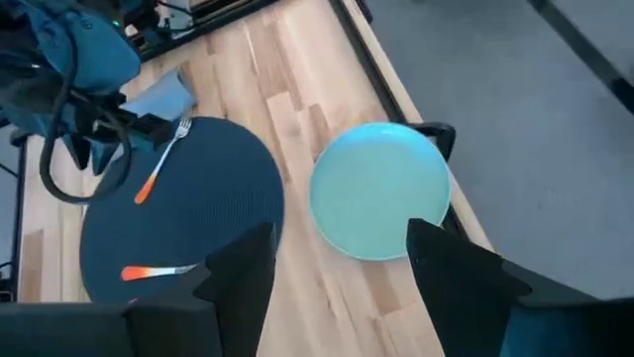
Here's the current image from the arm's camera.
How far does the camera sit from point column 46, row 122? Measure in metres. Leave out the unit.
0.29

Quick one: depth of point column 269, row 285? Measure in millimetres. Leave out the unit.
96

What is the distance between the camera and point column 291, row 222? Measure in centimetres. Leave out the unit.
50

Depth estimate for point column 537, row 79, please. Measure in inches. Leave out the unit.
52

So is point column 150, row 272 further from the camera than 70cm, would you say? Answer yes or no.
No.

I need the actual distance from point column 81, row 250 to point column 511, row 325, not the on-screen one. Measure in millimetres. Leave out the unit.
684

